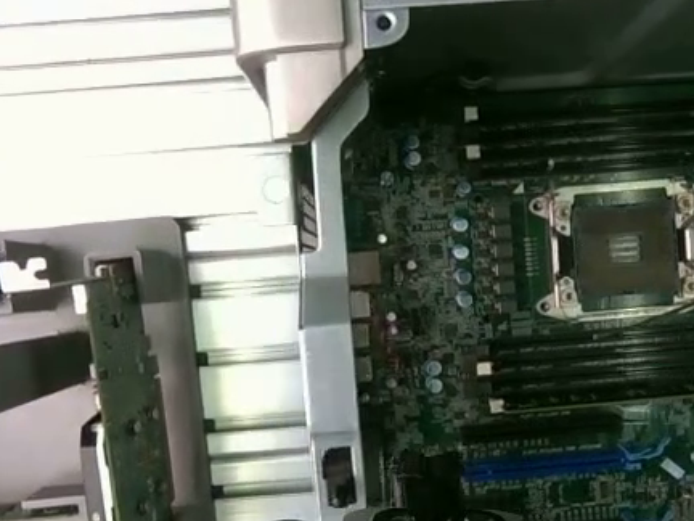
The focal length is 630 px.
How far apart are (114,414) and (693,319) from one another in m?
0.31

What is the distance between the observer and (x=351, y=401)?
0.666ft

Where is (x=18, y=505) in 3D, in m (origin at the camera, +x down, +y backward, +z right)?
(0.141, -0.369, -0.189)

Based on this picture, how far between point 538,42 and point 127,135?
0.793ft

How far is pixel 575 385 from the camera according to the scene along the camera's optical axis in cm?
34.6

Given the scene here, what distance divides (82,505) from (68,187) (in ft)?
0.60

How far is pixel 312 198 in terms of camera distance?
223 mm

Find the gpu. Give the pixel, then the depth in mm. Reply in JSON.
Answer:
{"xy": [127, 406], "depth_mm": 317}

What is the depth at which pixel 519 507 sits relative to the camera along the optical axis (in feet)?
1.15

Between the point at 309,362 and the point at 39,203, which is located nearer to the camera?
the point at 309,362

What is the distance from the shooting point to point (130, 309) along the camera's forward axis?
330mm

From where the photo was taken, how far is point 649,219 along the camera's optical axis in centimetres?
34.6

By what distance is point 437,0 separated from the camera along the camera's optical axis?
0.20 m

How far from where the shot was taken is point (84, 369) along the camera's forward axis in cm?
37.7

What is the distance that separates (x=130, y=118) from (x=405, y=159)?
0.17 m

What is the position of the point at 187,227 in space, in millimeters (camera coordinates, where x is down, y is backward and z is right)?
(-19, -384, -94)

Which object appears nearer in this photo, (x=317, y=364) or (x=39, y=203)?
(x=317, y=364)
